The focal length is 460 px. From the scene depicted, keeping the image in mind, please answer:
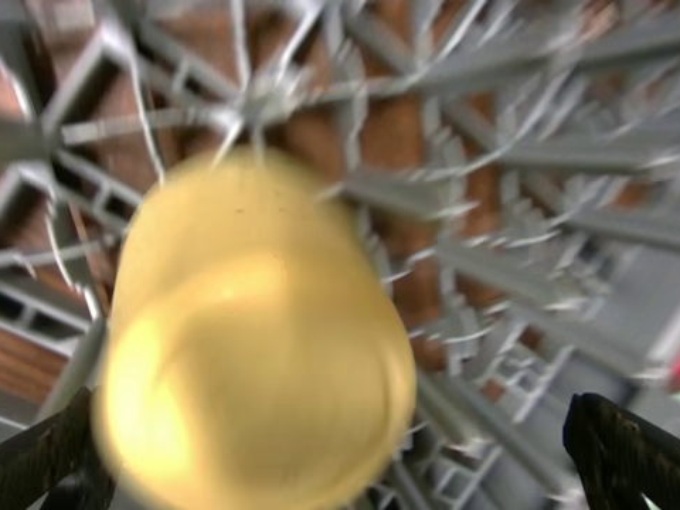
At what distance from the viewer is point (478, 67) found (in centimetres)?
19.8

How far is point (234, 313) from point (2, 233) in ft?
0.451

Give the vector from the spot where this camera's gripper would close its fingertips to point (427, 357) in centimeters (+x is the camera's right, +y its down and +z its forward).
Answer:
(4.5, 2.0, 14.6)

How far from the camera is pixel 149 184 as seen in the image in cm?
17.9

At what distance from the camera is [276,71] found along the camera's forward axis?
7.07 inches

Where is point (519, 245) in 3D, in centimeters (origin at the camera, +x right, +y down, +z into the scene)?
(8.6, -0.4, 21.8)

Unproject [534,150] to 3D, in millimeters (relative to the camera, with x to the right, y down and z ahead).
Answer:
(92, -49, 215)

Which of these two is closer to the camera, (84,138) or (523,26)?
(84,138)

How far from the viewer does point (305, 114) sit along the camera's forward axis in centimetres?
19.6

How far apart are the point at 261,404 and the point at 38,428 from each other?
3.6 centimetres

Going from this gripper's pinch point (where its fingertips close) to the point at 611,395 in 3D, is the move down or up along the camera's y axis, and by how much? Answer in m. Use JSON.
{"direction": "down", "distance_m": 0.036}

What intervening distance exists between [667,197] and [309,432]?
0.252m

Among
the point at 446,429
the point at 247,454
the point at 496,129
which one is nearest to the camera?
the point at 247,454

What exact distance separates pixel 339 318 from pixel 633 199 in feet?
0.794

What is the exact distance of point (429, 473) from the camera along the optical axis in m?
0.247

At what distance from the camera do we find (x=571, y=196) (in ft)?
0.756

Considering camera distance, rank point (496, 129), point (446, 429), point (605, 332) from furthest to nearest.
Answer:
point (605, 332), point (496, 129), point (446, 429)

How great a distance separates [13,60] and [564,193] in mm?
241

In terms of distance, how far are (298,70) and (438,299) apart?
12.4cm

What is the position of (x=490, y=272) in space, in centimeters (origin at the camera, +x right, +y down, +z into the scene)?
(5.9, 0.7, 17.8)

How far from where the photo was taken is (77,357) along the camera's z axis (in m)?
0.181

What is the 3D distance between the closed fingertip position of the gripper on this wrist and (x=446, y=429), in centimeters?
6.6

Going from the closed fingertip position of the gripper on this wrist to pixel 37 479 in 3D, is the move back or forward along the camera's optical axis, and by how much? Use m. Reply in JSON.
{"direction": "back", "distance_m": 0.024}

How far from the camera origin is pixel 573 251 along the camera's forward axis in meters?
0.239

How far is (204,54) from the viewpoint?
0.174m

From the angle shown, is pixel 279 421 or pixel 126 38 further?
pixel 126 38

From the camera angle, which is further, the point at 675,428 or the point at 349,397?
the point at 675,428
